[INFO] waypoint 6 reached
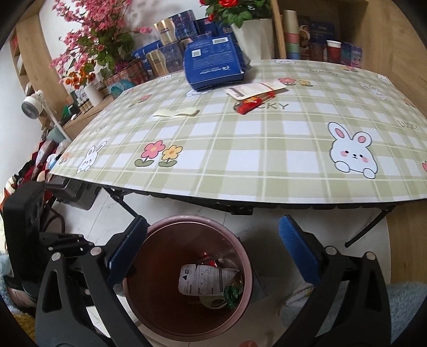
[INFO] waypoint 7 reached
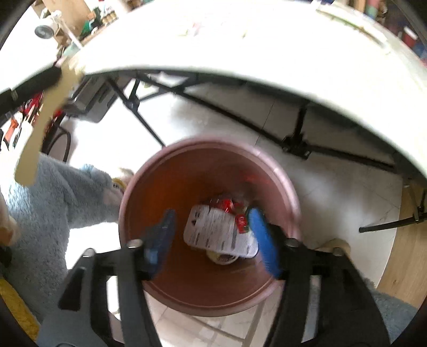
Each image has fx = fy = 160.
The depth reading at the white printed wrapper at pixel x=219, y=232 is 13.8 inches.
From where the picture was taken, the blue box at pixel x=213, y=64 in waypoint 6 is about 12.4 inches away.
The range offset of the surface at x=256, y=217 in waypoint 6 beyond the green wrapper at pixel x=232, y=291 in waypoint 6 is 12.0 inches.
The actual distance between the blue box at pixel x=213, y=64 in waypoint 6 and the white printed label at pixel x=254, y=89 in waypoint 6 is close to 5.1 inches.
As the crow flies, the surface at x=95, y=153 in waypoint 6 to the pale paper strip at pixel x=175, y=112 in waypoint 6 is 8.1 inches.
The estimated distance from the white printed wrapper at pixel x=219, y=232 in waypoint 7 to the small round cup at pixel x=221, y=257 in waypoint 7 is 2.7 inches.
